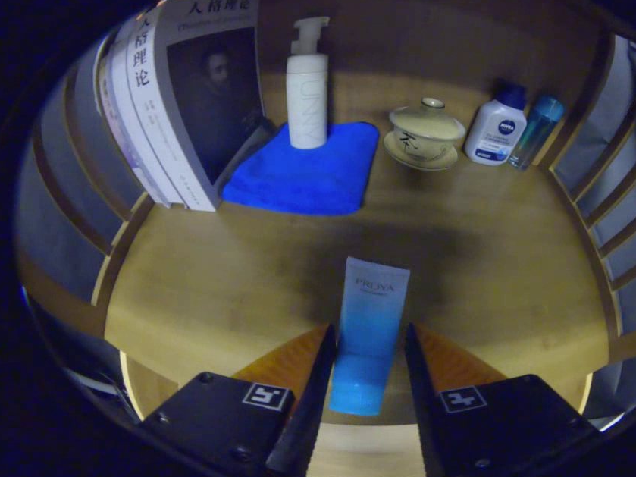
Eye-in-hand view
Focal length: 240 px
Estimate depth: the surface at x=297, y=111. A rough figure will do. Approx. 0.23 meters
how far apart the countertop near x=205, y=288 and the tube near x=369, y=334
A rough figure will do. Approx. 0.13 meters
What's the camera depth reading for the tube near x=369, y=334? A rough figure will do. Approx. 0.12 meters
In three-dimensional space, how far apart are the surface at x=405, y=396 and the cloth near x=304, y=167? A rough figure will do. Approx. 0.23 meters
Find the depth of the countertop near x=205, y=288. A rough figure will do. Approx. 0.18 meters
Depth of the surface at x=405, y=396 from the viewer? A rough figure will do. Approx. 0.12 meters
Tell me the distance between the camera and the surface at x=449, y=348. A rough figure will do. Approx. 0.10 meters
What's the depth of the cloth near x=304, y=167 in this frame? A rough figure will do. Approx. 0.23 meters
